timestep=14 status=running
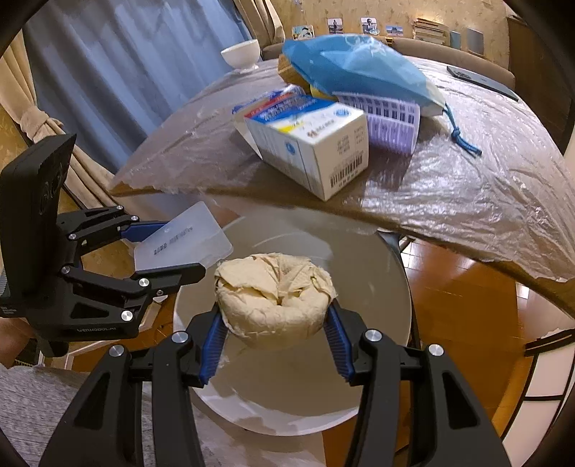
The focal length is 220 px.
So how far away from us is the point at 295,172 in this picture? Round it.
~16 centimetres.
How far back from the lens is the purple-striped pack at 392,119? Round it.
~13 centimetres.
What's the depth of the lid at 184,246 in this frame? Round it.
~15 centimetres.
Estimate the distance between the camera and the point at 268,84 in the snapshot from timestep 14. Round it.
~32 centimetres.
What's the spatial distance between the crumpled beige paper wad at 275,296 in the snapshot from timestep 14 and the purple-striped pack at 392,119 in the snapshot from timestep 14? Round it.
~15 centimetres.
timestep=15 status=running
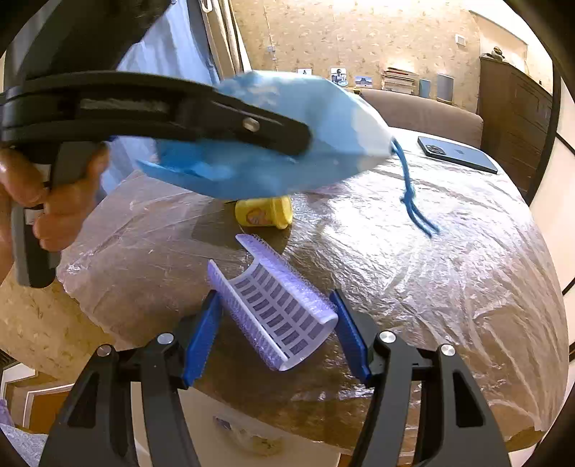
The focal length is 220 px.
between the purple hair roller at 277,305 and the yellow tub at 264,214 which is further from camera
The yellow tub.
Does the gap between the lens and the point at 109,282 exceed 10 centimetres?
Yes.
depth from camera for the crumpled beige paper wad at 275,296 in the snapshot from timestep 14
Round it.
~10 centimetres.
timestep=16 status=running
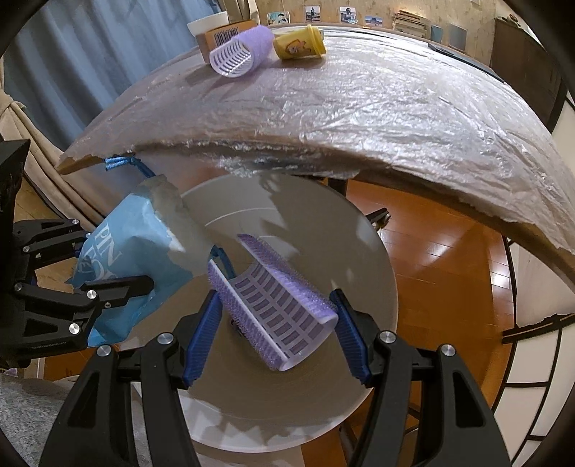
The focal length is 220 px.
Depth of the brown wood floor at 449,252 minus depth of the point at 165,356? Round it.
~81 centimetres.
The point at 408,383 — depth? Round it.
~5 centimetres.
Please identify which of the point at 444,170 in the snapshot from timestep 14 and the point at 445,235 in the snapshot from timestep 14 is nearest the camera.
The point at 445,235 in the snapshot from timestep 14.
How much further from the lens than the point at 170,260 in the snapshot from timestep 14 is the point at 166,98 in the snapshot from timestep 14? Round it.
~73 centimetres.
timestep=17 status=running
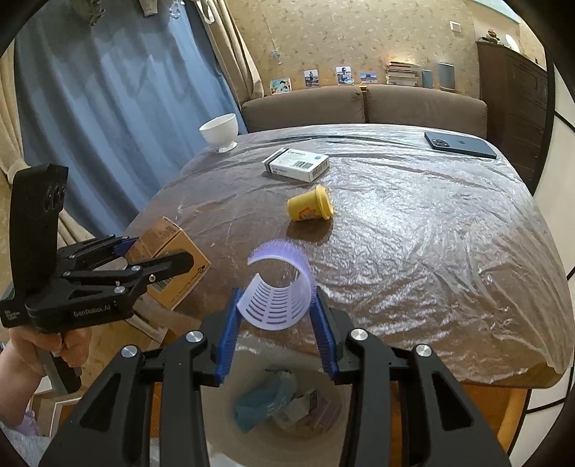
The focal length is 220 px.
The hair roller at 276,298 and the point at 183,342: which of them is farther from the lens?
The hair roller at 276,298.
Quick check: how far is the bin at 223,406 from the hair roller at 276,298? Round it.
~12 centimetres.
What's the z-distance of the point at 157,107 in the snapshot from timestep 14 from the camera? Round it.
~86 centimetres.
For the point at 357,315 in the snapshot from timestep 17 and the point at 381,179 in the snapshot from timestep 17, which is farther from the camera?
The point at 381,179 in the snapshot from timestep 17.
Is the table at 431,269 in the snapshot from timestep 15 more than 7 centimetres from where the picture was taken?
Yes.
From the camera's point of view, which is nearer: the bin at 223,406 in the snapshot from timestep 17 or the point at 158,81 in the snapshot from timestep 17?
The bin at 223,406 in the snapshot from timestep 17.
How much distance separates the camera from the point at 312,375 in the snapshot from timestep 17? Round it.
~15 centimetres.
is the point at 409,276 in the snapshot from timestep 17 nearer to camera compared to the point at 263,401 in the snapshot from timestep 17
No.
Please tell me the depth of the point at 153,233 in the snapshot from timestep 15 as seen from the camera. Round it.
~24 centimetres.
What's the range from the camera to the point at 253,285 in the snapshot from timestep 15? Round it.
~13 centimetres.
